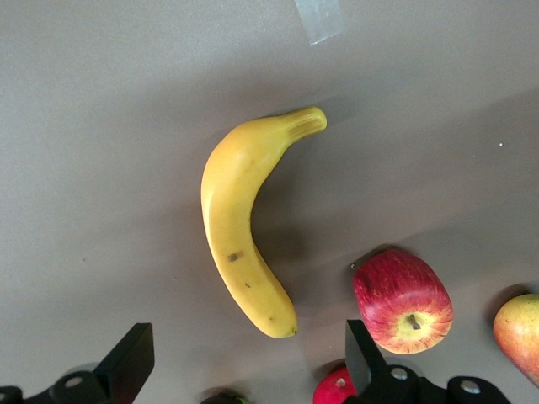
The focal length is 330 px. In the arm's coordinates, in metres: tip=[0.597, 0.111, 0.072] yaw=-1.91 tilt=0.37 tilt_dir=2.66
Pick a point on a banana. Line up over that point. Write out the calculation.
Banana: pixel (249, 151)
Spot straight below the gripper: (259, 274)
Offset right in the image: about -0.001 m
Offset up in the image: about 0.079 m
Image right, in the arm's axes = (cos(yaw), sin(yaw)) = (cos(-1.91), sin(-1.91)) = (-0.333, -0.943)
Image up, in the arm's axes = (-sin(yaw), cos(yaw)) = (0.943, -0.333)
Move = offset right * image right + offset up * image up = -0.001 * (-0.333, -0.943) + 0.079 * (0.943, -0.333) = (0.075, -0.025) m
New position = tip + move = (0.597, 0.111) + (0.075, -0.025) = (0.672, 0.086) m
Distance to move = sqrt(0.075^2 + (-0.025)^2) = 0.079 m
Lined up to begin with (within 0.02 m)? 0.079 >= 0.02, so no
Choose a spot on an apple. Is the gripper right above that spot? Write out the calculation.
Apple: pixel (405, 305)
Spot straight below the gripper: (259, 274)
Offset right in the image: about 0.091 m
Offset up in the image: about -0.017 m
Image right, in the arm's axes = (cos(yaw), sin(yaw)) = (cos(-1.91), sin(-1.91)) = (-0.333, -0.943)
Image up, in the arm's axes = (-sin(yaw), cos(yaw)) = (0.943, -0.333)
Move = offset right * image right + offset up * image up = 0.091 * (-0.333, -0.943) + (-0.017) * (0.943, -0.333) = (-0.046, -0.080) m
New position = tip + move = (0.597, 0.111) + (-0.046, -0.080) = (0.551, 0.031) m
Distance to move = sqrt((-0.046)^2 + (-0.080)^2) = 0.092 m
Lined up (within 0.02 m)? 0.092 >= 0.02, so no
